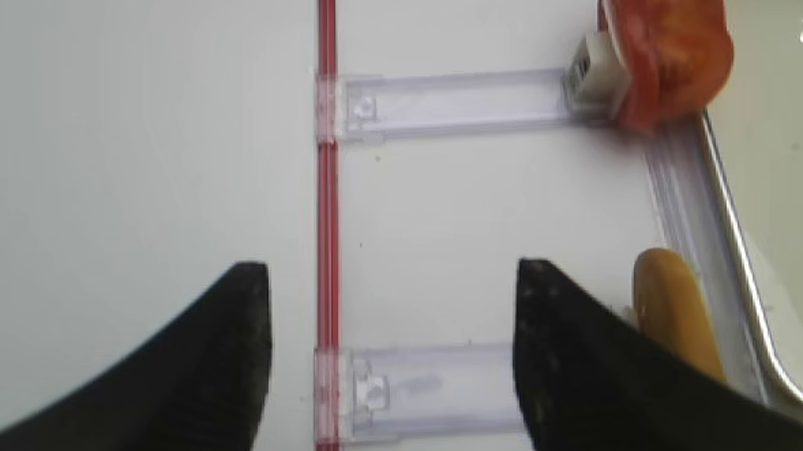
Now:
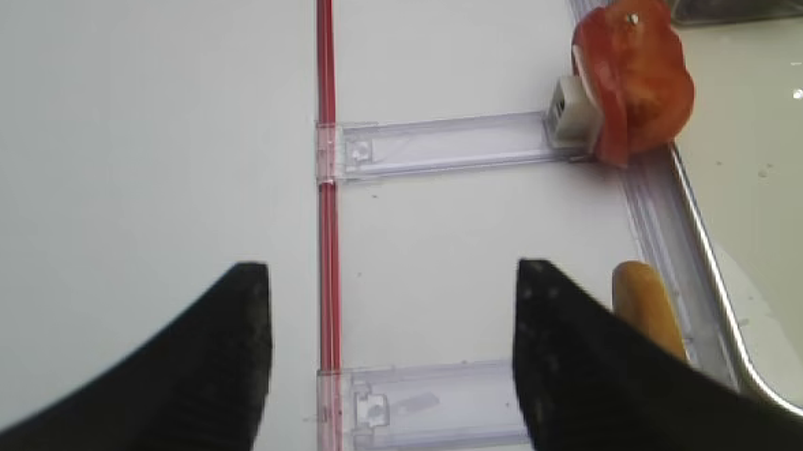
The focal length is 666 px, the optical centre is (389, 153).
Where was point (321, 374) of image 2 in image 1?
[318, 351]
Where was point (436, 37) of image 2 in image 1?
out of view
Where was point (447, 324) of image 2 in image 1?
[453, 302]
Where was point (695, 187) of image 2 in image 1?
[725, 161]
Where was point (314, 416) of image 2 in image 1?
[310, 396]
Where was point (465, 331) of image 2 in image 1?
[471, 309]
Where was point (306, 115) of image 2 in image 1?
[302, 66]
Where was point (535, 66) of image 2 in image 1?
[555, 16]
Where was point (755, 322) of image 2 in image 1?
[780, 308]
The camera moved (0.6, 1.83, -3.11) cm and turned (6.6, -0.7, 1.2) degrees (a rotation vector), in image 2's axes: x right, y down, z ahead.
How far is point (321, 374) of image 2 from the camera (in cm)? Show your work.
In image 1: (318, 351)
Lens distortion: small
With the camera's turn undone = (318, 351) rotated by (-6.6, 0.7, -1.2) degrees = (329, 439)
Parallax in y = 439 - 374 = 65 px
Pixels from centre = 439 - 153 = 286 px
Depth = (focal length × move down - pixels from centre × move ahead) / parallax = (666 × 1.83 - 286 × (-3.11)) / 65 = (1218.78 - (-889.46)) / 65 = 2108.24 / 65 = 32.4 cm
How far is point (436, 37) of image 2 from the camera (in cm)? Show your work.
In image 1: out of view, so can't triangulate
Estimated depth ≈ 42.4 cm
